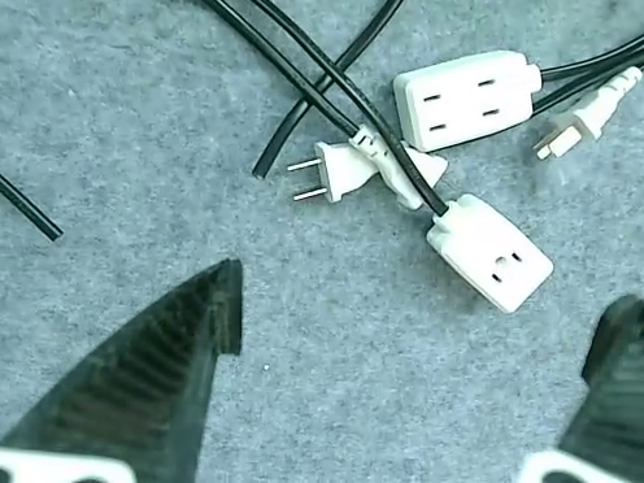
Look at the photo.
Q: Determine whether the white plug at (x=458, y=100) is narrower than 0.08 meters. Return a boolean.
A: true
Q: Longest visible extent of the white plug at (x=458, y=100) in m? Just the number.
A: 0.056
